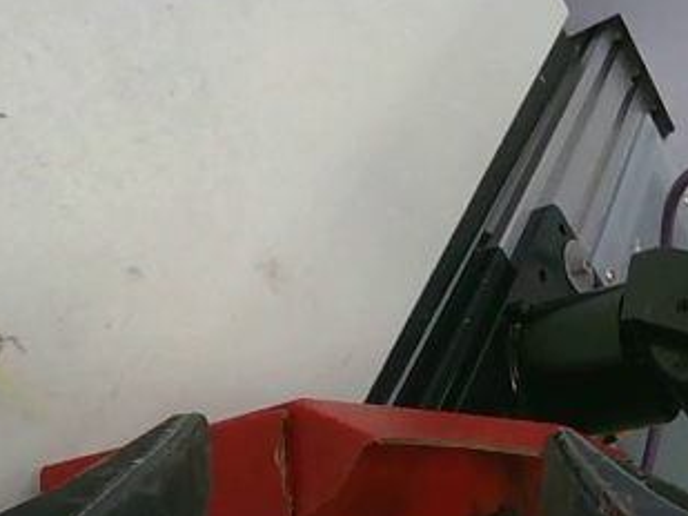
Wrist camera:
In this image, the depth of pixel x=637, y=63 is roughly twenty-four inches.
Of pixel x=30, y=336 and pixel x=397, y=423, the more distant from the viewpoint is pixel x=30, y=336.
Pixel x=466, y=214 is farther from the camera than pixel x=335, y=376 by four inches.
